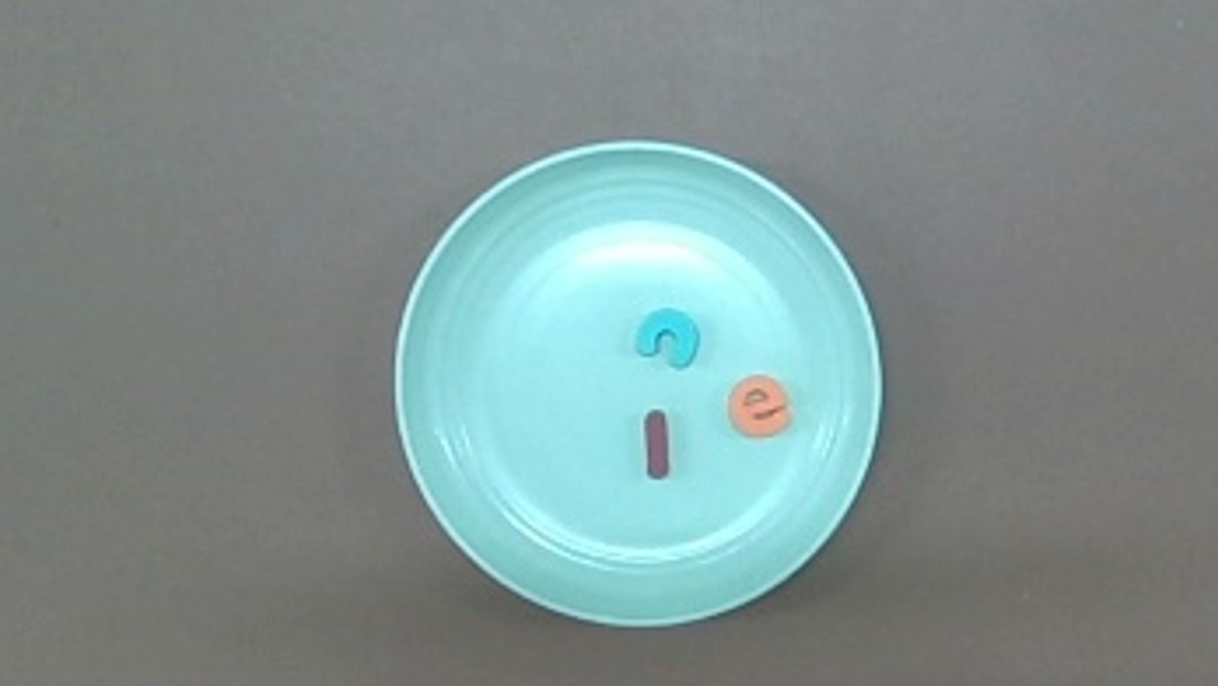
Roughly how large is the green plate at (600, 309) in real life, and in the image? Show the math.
True size ≈ 19.6 cm
Edge pixels: (397, 385), (880, 385)
Apparent size = 880 - 397 = 483 px
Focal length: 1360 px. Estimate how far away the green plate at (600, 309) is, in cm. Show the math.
Distance = focal length × true size / apparent size = 1360 × 19.6 / 483 = 55.2 cm
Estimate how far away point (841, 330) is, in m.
0.557
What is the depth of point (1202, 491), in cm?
59.0
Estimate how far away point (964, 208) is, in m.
0.567
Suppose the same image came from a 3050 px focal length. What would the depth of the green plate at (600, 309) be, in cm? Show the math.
Distance = focal length × true size / apparent size = 3050 × 19.6 / 483 = 123.8 cm
